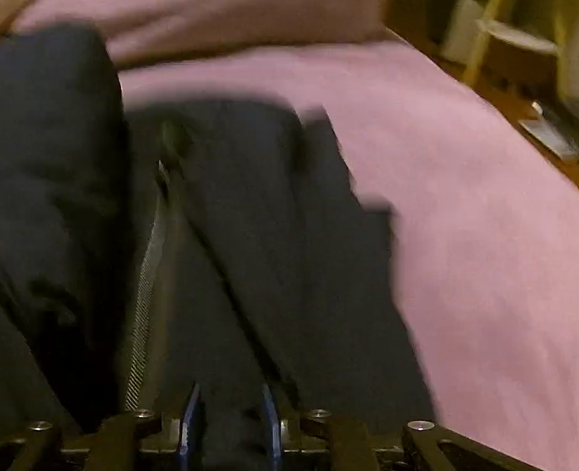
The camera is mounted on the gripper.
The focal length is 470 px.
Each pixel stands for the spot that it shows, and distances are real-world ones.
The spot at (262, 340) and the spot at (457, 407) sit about 0.111 meters from each other.
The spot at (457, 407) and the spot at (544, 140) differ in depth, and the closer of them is the spot at (457, 407).
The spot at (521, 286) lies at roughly 0.268 meters from the camera.
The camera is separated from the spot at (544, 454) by 0.179 meters.
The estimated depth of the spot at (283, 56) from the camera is 0.609 meters.
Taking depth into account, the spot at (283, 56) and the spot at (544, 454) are 0.564 meters apart.
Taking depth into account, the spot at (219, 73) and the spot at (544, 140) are 1.469 meters apart.
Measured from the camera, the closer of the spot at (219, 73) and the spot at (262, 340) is the spot at (262, 340).
